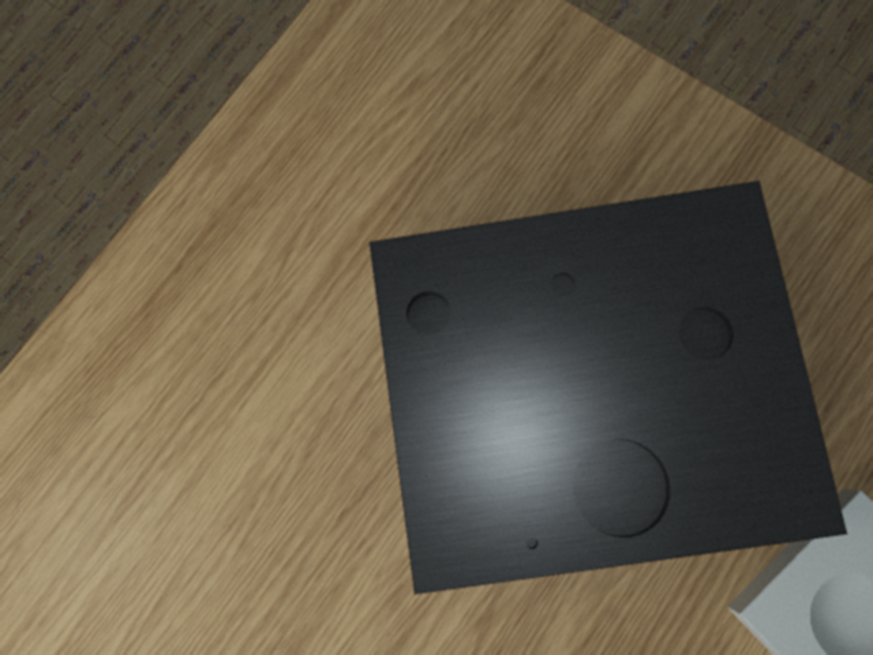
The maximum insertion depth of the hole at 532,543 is 0.4 inches.
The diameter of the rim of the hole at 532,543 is 0.2 inches.
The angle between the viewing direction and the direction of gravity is 12 deg.
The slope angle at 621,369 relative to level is 0 deg.
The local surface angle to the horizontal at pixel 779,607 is 0 deg.
